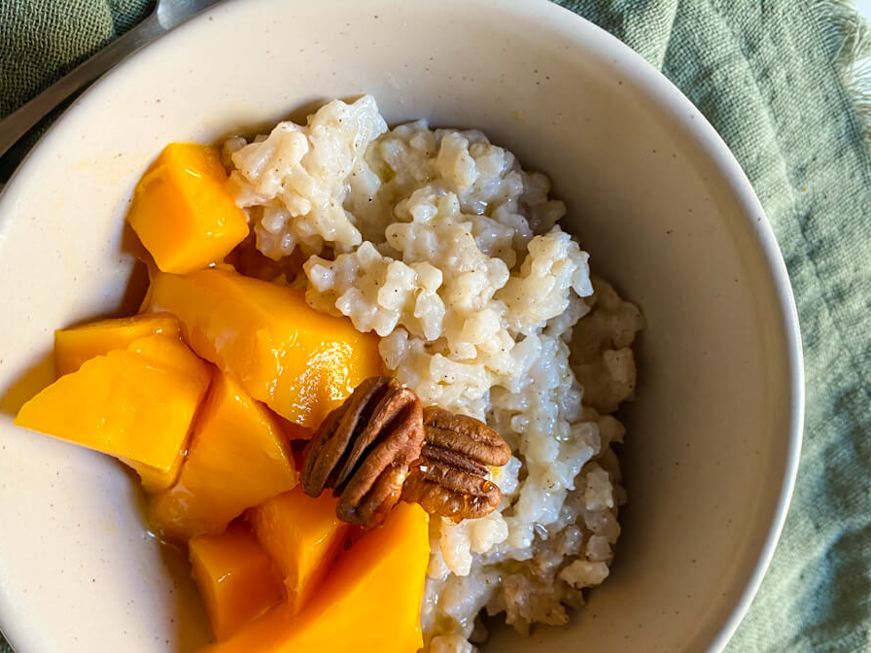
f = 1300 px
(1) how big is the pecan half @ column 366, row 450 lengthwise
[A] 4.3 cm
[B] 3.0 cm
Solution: B
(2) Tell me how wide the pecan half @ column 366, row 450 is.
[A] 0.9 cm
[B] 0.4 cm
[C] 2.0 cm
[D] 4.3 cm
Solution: C
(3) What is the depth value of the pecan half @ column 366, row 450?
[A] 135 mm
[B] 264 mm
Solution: B
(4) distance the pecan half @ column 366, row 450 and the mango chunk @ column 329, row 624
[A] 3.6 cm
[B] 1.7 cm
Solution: A
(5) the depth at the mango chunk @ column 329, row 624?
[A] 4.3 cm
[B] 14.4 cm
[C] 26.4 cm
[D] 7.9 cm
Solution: C
